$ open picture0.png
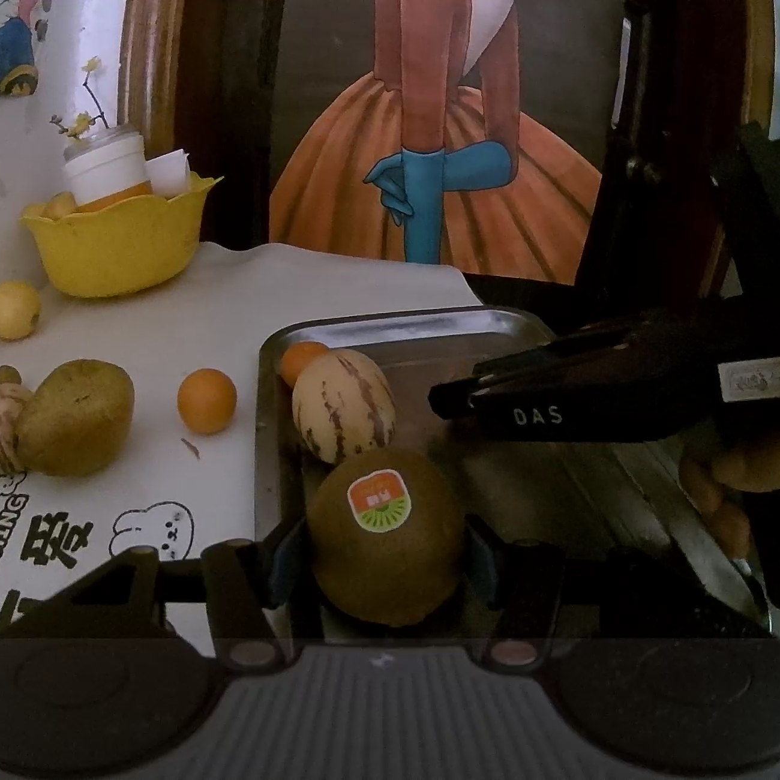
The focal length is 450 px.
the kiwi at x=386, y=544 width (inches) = 2
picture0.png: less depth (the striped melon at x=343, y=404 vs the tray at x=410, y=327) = striped melon
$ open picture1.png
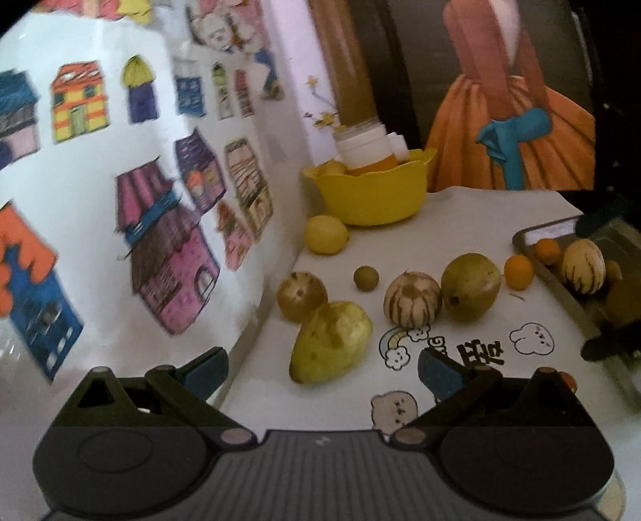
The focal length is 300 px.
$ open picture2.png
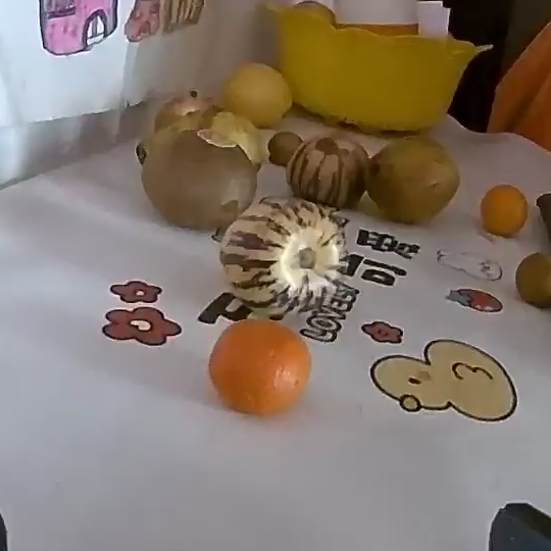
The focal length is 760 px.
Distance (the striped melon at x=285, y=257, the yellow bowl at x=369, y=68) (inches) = 16
